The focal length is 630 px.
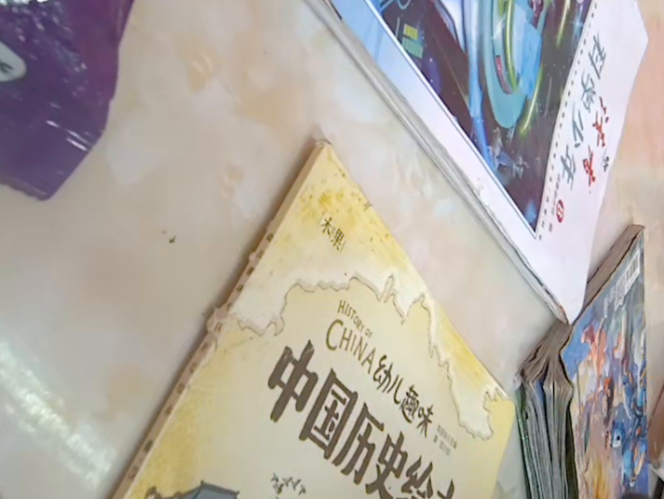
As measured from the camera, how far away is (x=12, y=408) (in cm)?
13.2

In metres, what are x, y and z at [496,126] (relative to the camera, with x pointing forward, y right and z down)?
(0.262, 0.069, -0.050)

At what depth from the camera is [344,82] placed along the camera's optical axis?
7.72 inches

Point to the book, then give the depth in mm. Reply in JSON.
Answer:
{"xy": [325, 421], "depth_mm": 210}

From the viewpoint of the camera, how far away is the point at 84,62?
110mm

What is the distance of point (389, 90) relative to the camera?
20.6cm

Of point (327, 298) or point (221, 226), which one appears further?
point (327, 298)

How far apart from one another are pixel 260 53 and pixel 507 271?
18.1 cm

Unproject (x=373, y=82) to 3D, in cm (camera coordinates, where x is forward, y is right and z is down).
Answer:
(20.4, 1.3, -5.3)

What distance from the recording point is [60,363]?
0.454 feet

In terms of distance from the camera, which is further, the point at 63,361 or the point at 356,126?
the point at 356,126

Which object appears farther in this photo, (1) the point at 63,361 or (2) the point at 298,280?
(2) the point at 298,280

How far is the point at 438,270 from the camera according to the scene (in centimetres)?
25.7

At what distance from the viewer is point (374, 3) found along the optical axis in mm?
190

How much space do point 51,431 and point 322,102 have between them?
0.363ft

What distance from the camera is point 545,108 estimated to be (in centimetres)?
30.1

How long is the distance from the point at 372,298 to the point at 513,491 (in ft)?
0.585

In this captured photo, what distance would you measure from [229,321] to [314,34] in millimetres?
82
